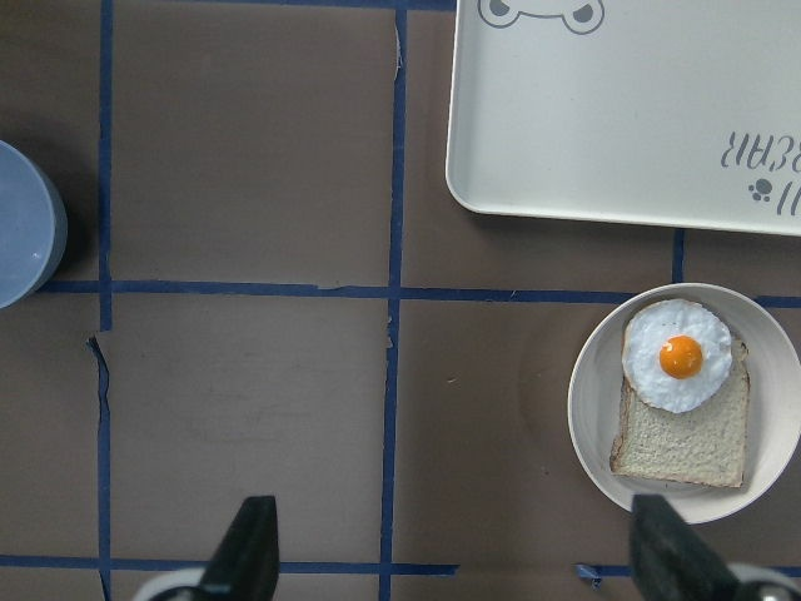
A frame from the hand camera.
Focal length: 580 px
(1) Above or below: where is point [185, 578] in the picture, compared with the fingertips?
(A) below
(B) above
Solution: A
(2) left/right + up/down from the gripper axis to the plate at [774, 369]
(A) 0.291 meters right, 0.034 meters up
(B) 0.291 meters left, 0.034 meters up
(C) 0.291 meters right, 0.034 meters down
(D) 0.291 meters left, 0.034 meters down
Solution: C
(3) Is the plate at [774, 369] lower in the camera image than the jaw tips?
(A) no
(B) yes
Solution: A
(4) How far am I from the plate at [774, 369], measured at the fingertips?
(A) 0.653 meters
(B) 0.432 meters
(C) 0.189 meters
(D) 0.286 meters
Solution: B
